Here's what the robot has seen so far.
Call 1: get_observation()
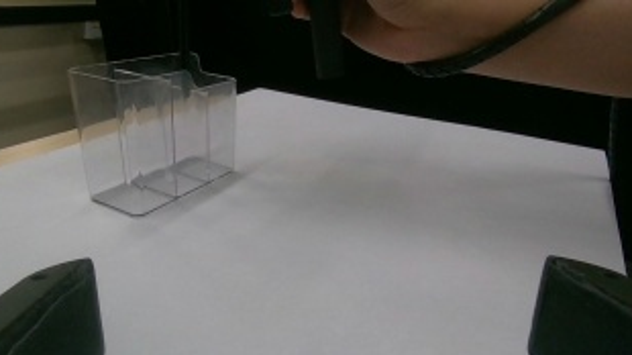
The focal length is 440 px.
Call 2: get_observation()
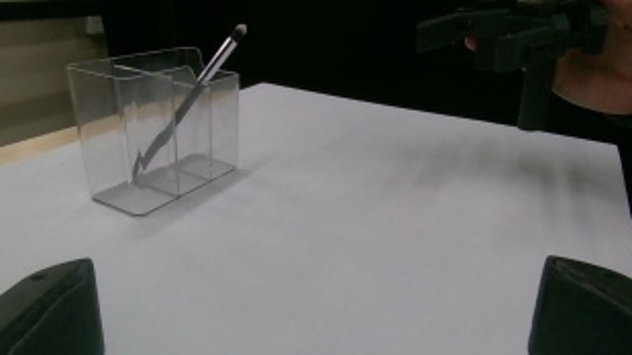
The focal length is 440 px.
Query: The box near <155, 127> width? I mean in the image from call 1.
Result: My estimate is 13.1 centimetres.
